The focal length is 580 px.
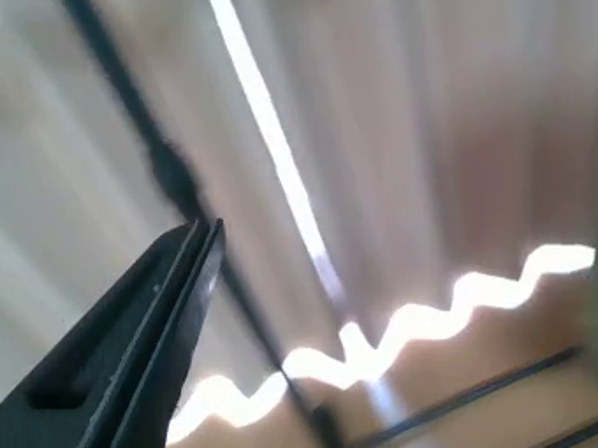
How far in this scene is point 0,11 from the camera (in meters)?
0.619

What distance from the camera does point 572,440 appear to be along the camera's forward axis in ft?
3.163

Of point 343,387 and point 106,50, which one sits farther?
point 343,387

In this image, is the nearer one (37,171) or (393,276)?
(37,171)

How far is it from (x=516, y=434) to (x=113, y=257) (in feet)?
2.505

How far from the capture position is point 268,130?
75.5 cm

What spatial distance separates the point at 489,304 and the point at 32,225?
859 mm

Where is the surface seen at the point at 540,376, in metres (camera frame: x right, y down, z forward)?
(0.479, 0.303, 1.060)

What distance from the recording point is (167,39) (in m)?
0.667

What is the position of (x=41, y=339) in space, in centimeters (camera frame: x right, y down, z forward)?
(-39.3, 18.1, 93.6)

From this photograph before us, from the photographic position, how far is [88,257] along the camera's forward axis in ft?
2.798

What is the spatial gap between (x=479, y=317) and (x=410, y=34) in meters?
0.688

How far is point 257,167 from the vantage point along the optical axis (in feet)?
2.608

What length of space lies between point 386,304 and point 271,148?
1.436ft

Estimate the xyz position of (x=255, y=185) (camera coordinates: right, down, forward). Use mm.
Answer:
(-57, -53, 819)

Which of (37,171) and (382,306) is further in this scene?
(382,306)

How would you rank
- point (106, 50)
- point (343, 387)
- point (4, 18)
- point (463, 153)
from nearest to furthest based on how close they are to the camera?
point (106, 50) → point (4, 18) → point (463, 153) → point (343, 387)

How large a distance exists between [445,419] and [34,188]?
2.613 ft

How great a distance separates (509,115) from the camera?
838 millimetres

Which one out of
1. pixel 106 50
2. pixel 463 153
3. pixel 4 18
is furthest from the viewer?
pixel 463 153

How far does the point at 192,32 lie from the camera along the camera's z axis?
66.0 cm

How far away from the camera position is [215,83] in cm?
70.5

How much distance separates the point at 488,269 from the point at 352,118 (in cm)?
48.1
